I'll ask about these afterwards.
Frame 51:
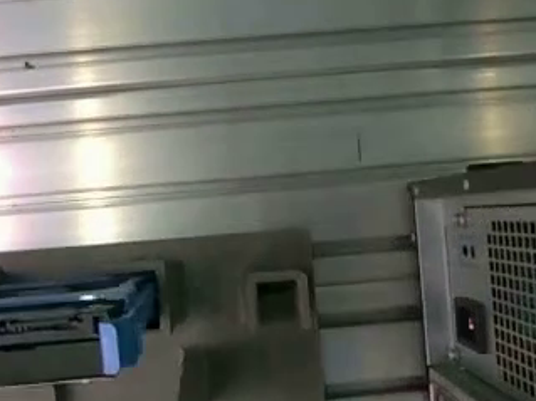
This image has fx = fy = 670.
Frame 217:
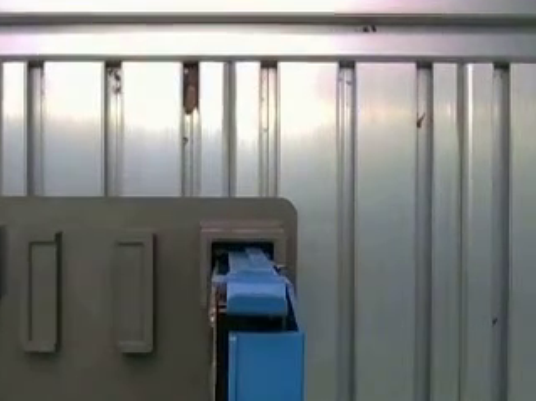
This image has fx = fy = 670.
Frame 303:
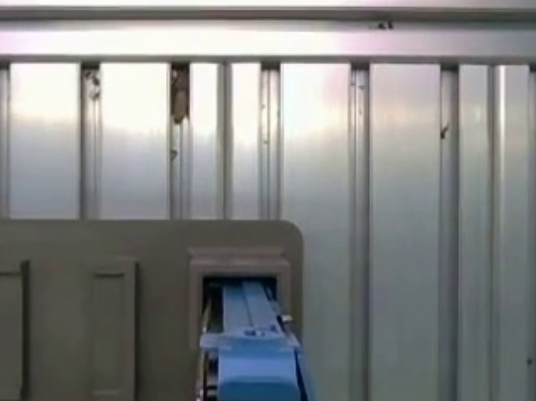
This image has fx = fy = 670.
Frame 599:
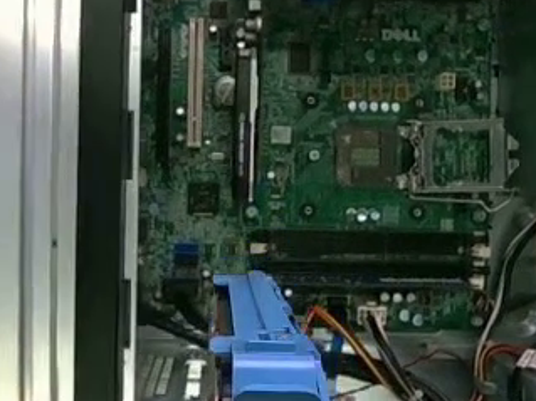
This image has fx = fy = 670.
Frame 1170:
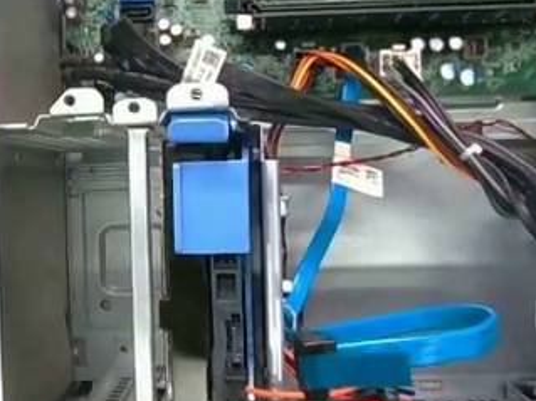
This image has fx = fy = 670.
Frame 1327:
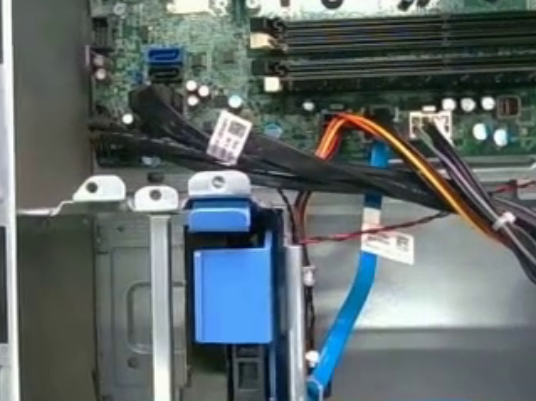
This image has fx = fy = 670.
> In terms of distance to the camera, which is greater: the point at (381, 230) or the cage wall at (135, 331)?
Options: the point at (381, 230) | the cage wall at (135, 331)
the cage wall at (135, 331)
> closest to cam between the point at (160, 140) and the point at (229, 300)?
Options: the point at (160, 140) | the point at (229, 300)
the point at (229, 300)
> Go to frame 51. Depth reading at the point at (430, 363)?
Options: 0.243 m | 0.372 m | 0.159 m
0.372 m
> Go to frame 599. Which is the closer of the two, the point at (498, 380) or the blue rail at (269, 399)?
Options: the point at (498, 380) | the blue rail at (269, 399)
the blue rail at (269, 399)
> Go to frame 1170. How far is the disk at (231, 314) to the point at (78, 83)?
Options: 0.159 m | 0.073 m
0.159 m
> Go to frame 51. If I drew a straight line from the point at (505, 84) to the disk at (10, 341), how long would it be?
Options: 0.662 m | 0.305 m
0.305 m
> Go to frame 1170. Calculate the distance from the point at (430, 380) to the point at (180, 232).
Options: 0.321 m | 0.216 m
0.216 m
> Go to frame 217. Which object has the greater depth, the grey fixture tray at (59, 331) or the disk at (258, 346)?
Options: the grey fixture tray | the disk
the grey fixture tray
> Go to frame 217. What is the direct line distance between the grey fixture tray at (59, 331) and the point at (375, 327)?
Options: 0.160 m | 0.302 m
0.160 m
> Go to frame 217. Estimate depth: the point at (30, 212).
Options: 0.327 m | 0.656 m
0.327 m
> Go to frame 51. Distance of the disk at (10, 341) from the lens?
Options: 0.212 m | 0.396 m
0.212 m
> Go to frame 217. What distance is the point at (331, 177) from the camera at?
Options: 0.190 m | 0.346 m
0.346 m
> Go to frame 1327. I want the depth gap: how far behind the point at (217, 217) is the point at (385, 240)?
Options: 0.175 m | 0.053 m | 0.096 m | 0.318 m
0.096 m
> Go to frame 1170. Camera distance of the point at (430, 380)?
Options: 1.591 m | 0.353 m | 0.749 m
0.353 m
